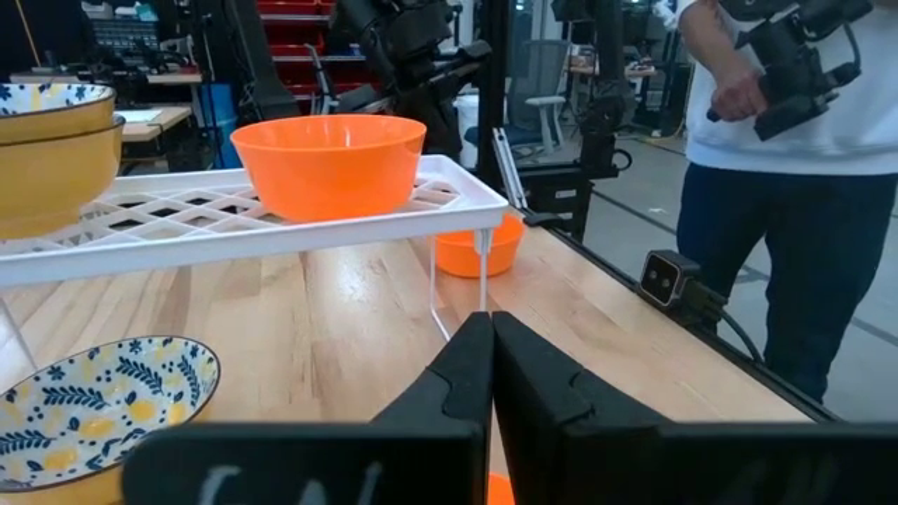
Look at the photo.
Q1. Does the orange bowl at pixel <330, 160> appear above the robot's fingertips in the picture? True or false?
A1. True.

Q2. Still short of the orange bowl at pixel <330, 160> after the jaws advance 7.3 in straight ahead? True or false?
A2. False.

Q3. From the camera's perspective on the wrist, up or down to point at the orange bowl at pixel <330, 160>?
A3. up

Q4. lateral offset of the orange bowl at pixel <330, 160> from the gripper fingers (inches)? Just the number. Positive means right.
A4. -2.9

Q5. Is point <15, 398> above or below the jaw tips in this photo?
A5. Below.

